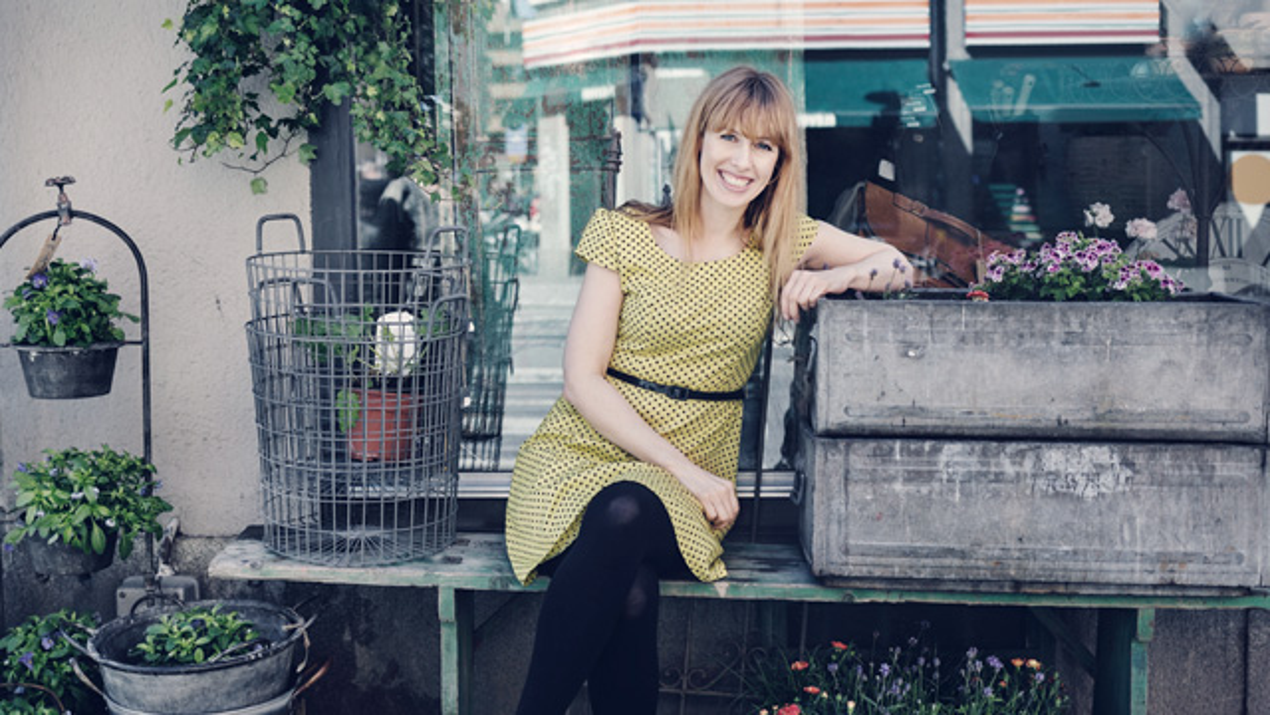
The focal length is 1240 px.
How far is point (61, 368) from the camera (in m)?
3.18
